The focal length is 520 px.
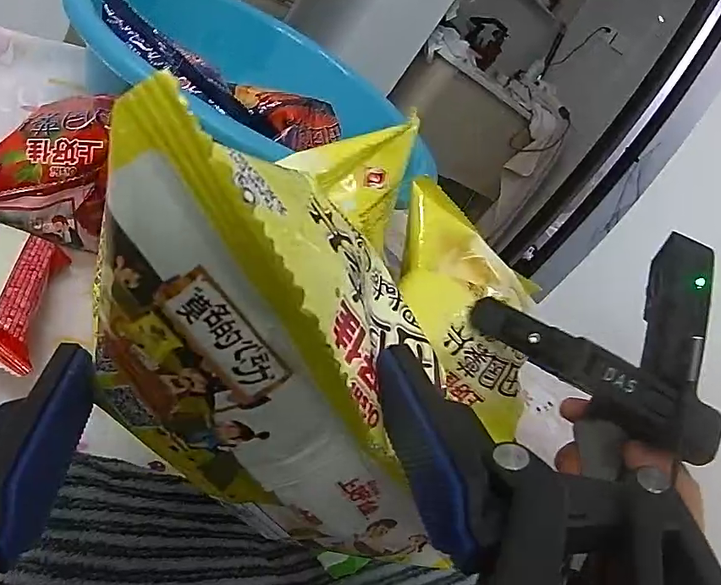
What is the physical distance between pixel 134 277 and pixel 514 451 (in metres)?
0.07

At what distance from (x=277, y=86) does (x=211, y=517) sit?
1.618ft

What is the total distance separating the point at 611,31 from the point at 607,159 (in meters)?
0.59

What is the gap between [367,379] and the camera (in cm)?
11.7

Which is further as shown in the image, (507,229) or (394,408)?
(507,229)

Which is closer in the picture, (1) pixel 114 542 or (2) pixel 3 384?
(1) pixel 114 542

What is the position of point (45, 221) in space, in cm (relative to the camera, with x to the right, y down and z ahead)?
(-15.8, -3.3, 22.7)

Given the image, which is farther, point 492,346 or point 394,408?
point 492,346

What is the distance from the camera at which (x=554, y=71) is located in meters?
2.24

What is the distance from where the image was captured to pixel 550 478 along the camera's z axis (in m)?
0.08

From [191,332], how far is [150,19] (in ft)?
1.61

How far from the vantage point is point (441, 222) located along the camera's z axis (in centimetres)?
27.1

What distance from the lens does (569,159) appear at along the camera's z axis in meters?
2.18

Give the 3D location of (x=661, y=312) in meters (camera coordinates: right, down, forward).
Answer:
(0.168, 0.017, 0.254)

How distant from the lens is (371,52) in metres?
1.52

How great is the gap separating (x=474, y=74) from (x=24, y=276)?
1.77 m

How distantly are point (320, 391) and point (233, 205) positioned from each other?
0.145ft

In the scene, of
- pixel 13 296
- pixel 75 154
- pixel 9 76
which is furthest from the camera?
pixel 9 76

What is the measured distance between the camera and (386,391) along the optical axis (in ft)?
0.37

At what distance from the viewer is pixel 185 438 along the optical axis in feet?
0.38

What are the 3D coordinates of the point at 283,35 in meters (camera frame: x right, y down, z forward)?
(-0.079, -0.295, 0.545)

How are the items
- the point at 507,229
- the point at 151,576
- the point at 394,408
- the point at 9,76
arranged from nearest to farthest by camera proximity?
the point at 394,408
the point at 151,576
the point at 9,76
the point at 507,229

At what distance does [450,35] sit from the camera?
5.388 feet
